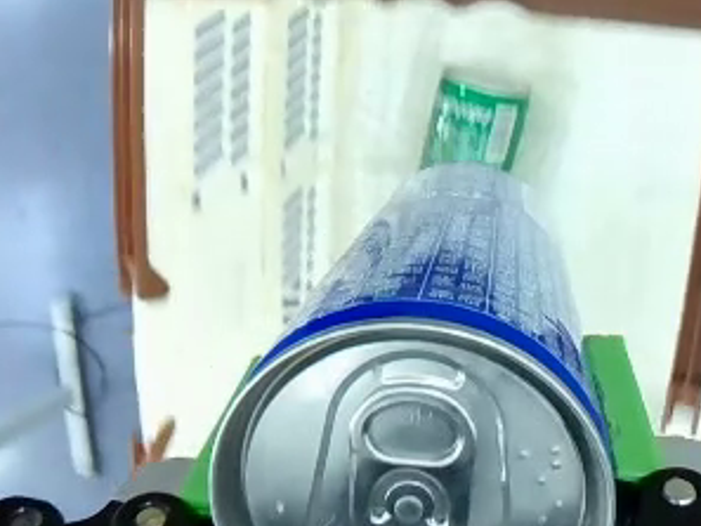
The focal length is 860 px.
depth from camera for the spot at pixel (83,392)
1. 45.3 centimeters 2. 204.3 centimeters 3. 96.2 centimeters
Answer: 2
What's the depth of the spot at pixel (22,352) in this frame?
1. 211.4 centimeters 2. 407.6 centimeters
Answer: 1
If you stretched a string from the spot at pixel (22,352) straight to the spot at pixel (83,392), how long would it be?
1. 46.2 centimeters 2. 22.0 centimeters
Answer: 2
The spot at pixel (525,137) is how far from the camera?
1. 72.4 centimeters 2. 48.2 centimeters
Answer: 2
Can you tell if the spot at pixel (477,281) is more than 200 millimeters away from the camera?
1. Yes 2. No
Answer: 2
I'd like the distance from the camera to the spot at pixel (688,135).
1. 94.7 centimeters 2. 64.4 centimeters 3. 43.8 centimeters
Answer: 3
